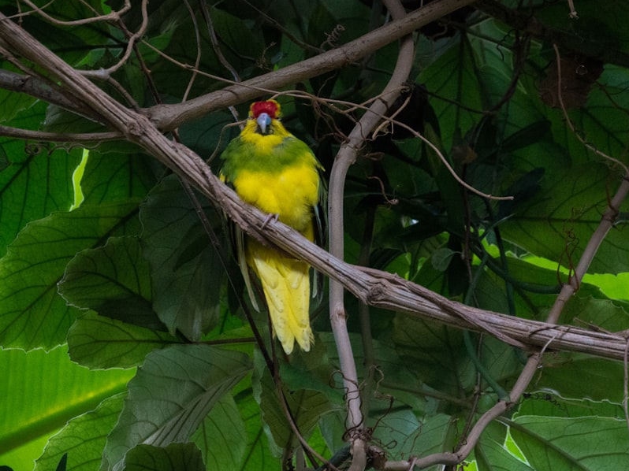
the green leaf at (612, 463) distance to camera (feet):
3.8
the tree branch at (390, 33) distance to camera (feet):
3.8
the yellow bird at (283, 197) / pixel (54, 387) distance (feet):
1.6
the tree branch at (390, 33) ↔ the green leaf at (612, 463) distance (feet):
1.5
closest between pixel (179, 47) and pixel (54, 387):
pixel (179, 47)
